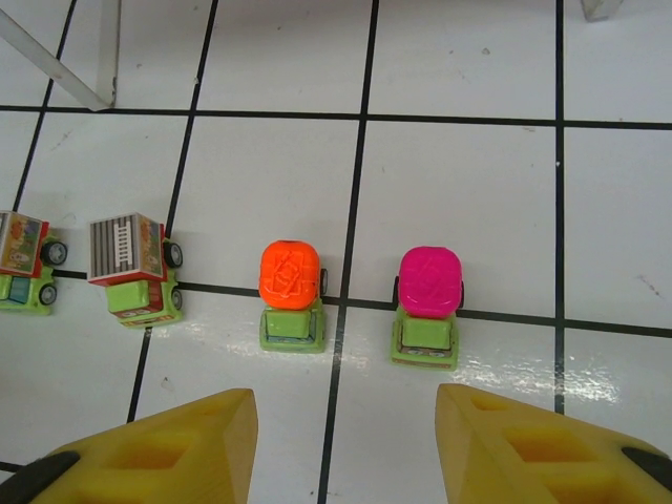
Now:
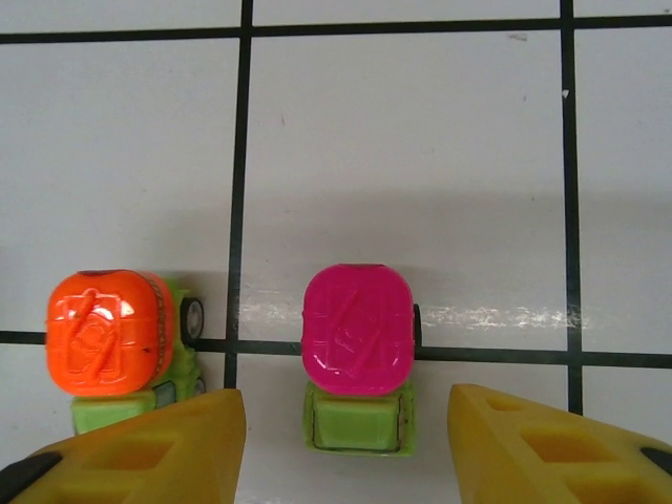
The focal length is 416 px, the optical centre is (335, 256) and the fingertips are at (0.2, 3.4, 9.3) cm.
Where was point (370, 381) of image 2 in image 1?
[437, 306]
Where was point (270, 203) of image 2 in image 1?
[372, 218]
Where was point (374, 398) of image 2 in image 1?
[438, 317]
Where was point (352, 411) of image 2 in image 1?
[425, 323]
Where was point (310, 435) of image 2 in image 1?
[398, 341]
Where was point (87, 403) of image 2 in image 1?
[276, 312]
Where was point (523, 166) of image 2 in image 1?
[530, 205]
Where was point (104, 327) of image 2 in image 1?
[293, 269]
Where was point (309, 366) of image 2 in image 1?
[402, 297]
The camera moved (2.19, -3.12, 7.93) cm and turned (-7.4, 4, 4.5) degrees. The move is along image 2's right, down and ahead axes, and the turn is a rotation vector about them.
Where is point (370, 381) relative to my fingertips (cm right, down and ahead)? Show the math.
Match in image 1: (437, 306)
Lens distortion: small
Without the rotation = (437, 306) rotated by (7.4, -4, -4.5) degrees = (408, 245)
Parallax in y = 245 − 381 = -136 px
Pixels from centre = 245 − 256 = -11 px
Depth = (focal length × move down − pixels from centre × move ahead) ÷ parallax = (416 × (-3.12) − (-11) × 7.93) ÷ (-136) = (-1297.92 − (-87.23)) ÷ (-136) = -1210.69 ÷ (-136) = 8.9 cm
Right of the camera = (x − centre x) × depth ÷ focal length = (370 − 335) × 8.9 ÷ 416 = 0.7 cm
Down from the camera = (y − centre y) × depth ÷ focal length = (381 − 256) × 8.9 ÷ 416 = 2.7 cm
Offset = (right, down, depth) − fingertips = (0.7, 2.7, 8.9) − (0.2, 3.4, 9.3) = (0.5, -0.7, -0.4) cm
Between the fingers? yes
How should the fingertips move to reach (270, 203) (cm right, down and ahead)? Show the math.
Match in image 1: (372, 218)
Lens distortion: small
Without the rotation = (372, 218) rotated by (7.4, -4, -4.5) degrees = (338, 161)
Parallax in x = 338 − 270 = 68 px
Pixels from centre = 338 − 335 = 3 px
Depth = (focal length × move right − pixels from centre × move ahead) ÷ parallax = (416 × 2.19 − 3 × 7.93) ÷ 68 = (911.04 − 23.79) ÷ 68 = 887.25 ÷ 68 = 13.0 cm
Right of the camera = (x − centre x) × depth ÷ focal length = (270 − 335) × 13.0 ÷ 416 = -2.0 cm
Down from the camera = (y − centre y) × depth ÷ focal length = (203 − 256) × 13.0 ÷ 416 = -1.7 cm
Offset = (right, down, depth) − fingertips = (-2.0, -1.7, 13.0) − (0.2, 3.4, 9.3) = (-2.2, -5.1, 3.7) cm
Between the fingers? no
